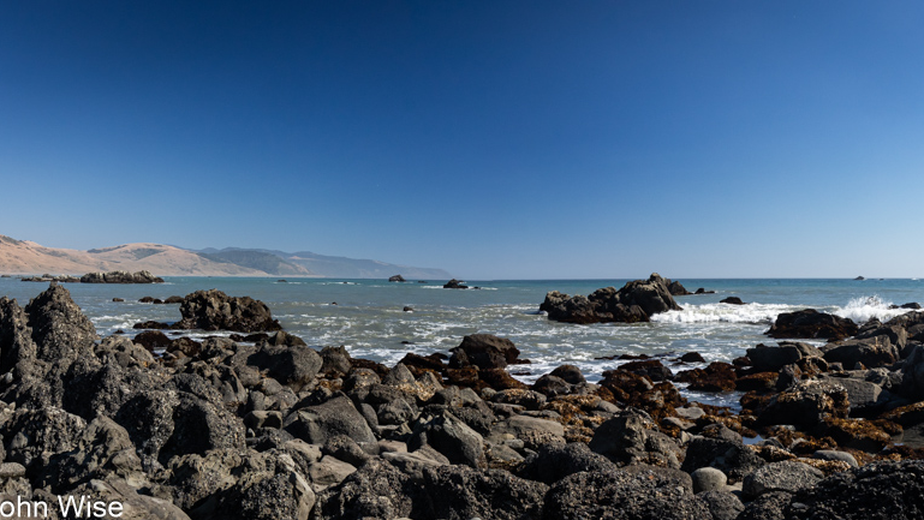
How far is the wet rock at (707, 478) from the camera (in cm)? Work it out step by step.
Endpoints: (692, 480), (727, 480)
Real span ≈ 35.1 cm
Span in pixels = 727 − 692 = 35 px
Focal length ≈ 550 px
Depth = focal length × real span / span in pixels = 550 × 35.1 / 35 = 551.6 cm
